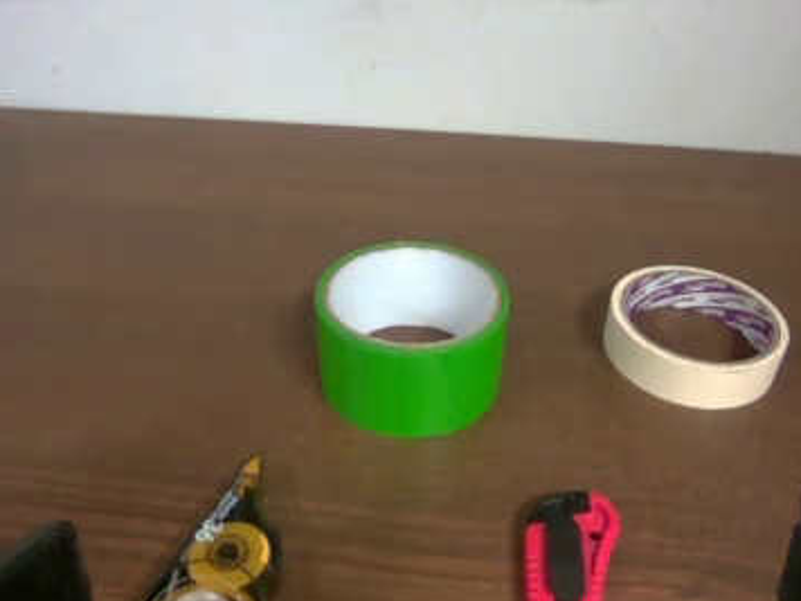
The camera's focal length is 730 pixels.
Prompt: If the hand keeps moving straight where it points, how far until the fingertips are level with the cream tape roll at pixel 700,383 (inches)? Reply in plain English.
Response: The cream tape roll at pixel 700,383 lies ahead of the gripper tips, along the gripper axis, by 9.0 inches.

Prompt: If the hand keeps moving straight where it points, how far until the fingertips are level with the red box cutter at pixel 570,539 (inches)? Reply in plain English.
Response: The red box cutter at pixel 570,539 lies ahead of the gripper tips, along the gripper axis, by 5.6 inches.

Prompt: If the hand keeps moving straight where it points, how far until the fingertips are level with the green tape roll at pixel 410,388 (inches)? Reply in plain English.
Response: The green tape roll at pixel 410,388 lies ahead of the gripper tips, along the gripper axis, by 7.8 inches.

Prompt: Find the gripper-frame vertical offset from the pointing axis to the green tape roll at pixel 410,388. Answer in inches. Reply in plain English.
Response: The up/down offset of the green tape roll at pixel 410,388 from the tool axis, in the gripper frame, is 3.8 inches down.

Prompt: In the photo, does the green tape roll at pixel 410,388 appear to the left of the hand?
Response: yep

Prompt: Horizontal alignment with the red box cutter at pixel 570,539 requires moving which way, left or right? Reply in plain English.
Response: The side of the gripper that the red box cutter at pixel 570,539 is on is the right.

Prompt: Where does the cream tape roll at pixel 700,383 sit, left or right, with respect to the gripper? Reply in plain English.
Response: The cream tape roll at pixel 700,383 is positioned to the gripper's right.

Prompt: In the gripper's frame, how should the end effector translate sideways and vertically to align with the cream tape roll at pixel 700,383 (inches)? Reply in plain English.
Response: Aligning the claw with the cream tape roll at pixel 700,383 in the gripper frame takes 4.8 inches right and 4.4 inches down.

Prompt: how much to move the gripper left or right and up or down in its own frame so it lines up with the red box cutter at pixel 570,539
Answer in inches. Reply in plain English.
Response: In the end effector's frame, pointing the fingers straight at the red box cutter at pixel 570,539 calls for a shift of 1.9 inches right and 5.1 inches down.

